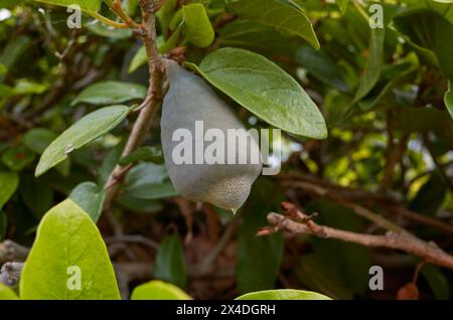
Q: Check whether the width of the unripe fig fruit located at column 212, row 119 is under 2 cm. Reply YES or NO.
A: NO
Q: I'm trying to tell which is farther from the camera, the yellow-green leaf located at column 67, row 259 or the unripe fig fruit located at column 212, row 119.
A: The unripe fig fruit
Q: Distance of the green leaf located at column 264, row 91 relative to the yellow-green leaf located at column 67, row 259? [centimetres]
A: 12 cm
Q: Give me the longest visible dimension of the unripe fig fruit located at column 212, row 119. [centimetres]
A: 6 cm
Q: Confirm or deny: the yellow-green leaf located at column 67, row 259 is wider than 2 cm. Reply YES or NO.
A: YES
